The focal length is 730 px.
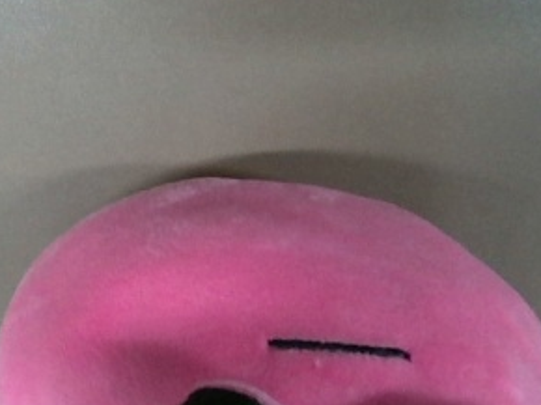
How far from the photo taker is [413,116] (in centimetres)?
28.2

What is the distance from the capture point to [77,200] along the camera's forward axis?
28.1cm

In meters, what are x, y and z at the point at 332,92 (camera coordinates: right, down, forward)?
(0.023, -0.040, 0.277)

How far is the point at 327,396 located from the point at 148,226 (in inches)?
2.86

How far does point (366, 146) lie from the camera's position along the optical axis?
0.284 meters

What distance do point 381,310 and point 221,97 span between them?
128mm

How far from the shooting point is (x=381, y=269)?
0.183 m

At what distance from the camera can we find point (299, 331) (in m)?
0.170

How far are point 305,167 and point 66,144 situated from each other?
0.302 feet

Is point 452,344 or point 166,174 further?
point 166,174

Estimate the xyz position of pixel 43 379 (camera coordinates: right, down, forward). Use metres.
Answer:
(-0.060, 0.047, 0.184)

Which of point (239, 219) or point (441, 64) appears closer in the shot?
point (239, 219)

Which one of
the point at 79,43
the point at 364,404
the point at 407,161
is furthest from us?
the point at 407,161

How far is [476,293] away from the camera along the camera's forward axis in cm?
18.5

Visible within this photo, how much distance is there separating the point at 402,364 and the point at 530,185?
15.2cm

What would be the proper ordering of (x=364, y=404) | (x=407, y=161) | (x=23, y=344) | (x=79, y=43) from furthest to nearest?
(x=407, y=161)
(x=79, y=43)
(x=23, y=344)
(x=364, y=404)

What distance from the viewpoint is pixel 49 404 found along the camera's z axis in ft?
0.598

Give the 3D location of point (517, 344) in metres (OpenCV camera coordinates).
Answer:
(0.060, 0.035, 0.180)

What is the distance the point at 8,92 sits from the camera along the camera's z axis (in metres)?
0.268

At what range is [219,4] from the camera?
0.266 m

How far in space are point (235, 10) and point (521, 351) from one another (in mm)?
156

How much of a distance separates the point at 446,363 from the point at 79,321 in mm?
92

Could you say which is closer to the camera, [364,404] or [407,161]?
[364,404]
